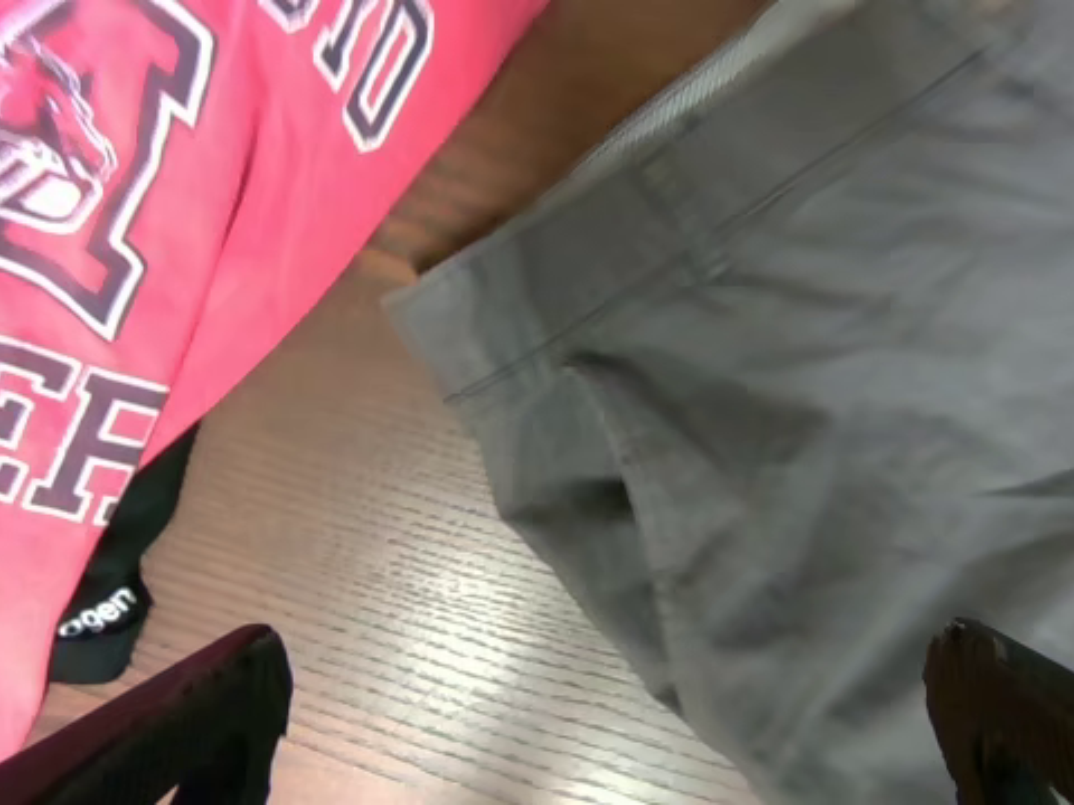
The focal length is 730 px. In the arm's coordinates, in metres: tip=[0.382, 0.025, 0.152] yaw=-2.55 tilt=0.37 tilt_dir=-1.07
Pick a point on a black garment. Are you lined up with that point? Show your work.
Black garment: at (112, 604)
Going straight down, the gripper lands at: (591, 461)
Error right in the picture ≈ -0.166 m
Error up in the picture ≈ -0.051 m
Picture right, in the arm's axes = (cos(yaw), sin(yaw)) = (cos(-2.55), sin(-2.55)) = (-0.830, -0.558)
Picture up, in the arm's axes = (-sin(yaw), cos(yaw)) = (0.558, -0.830)
Move = error right × picture right + error up × picture up = -0.166 × (-0.830, -0.558) + (-0.051) × (0.558, -0.830) = (0.109, 0.135) m
Goal = tip + move = (0.382, 0.025) + (0.109, 0.135) = (0.491, 0.160) m
Distance to move = √(0.109² + 0.135²) = 0.174 m
Lined up (within 0.02 m)? 0.174 ≥ 0.02, so no
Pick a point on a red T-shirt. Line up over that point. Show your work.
Red T-shirt: at (90, 247)
Going straight down, the gripper lands at: (591, 461)
Error right in the picture ≈ -0.161 m
Error up in the picture ≈ 0.071 m
Picture right, in the arm's axes = (cos(yaw), sin(yaw)) = (cos(-2.55), sin(-2.55)) = (-0.830, -0.558)
Picture up, in the arm's axes = (-sin(yaw), cos(yaw)) = (0.558, -0.830)
Move = error right × picture right + error up × picture up = -0.161 × (-0.830, -0.558) + 0.071 × (0.558, -0.830) = (0.173, 0.031) m
Goal = tip + move = (0.382, 0.025) + (0.173, 0.031) = (0.555, 0.056) m
Distance to move = √(0.173² + 0.031²) = 0.176 m
Already lined up (within 0.02 m)? 0.176 ≥ 0.02, so no
